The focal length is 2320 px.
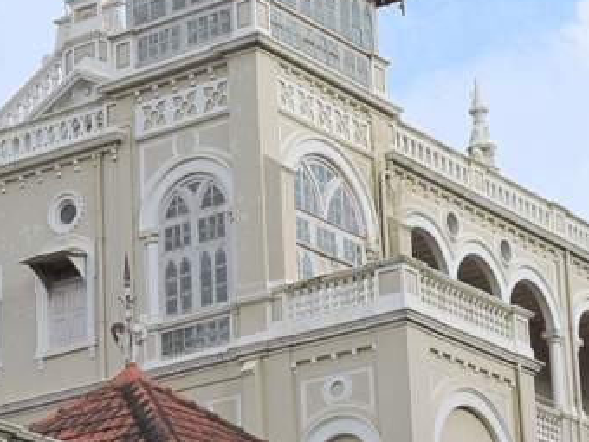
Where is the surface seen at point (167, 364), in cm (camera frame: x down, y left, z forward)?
(237, 210, 3841)

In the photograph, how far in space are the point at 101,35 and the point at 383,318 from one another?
41.9 ft

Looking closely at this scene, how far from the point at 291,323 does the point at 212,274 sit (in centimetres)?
239

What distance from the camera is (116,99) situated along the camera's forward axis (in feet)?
134

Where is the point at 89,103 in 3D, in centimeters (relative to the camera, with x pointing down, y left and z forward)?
(-209, 363, 4130)

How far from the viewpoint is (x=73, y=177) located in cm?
4113

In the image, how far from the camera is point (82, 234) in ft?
134

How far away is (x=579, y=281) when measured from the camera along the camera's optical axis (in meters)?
47.6

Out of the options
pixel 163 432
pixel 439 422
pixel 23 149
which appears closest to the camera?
pixel 163 432

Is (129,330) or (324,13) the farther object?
(324,13)

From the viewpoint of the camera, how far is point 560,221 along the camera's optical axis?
47336 mm

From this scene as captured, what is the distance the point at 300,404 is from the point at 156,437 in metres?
13.1

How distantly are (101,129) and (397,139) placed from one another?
17.7ft

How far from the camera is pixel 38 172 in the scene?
41625 millimetres

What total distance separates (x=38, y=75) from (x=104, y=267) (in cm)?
726

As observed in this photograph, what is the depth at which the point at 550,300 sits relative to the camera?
152ft

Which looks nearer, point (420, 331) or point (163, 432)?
point (163, 432)

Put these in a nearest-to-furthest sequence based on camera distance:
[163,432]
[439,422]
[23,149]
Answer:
[163,432]
[439,422]
[23,149]

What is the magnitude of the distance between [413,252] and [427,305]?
24.7ft

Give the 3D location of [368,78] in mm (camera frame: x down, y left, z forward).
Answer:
(-2533, -1312, 41392)

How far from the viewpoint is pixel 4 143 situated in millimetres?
42238

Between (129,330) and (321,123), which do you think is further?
(321,123)

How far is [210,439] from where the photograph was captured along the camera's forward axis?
24199 millimetres
